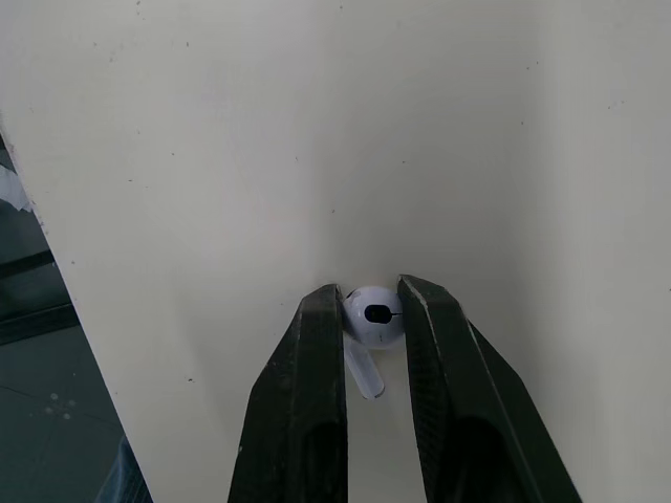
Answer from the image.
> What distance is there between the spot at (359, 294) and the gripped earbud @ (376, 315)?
0.6 cm
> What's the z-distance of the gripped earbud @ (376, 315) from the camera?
9.2 cm
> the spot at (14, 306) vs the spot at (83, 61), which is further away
the spot at (14, 306)
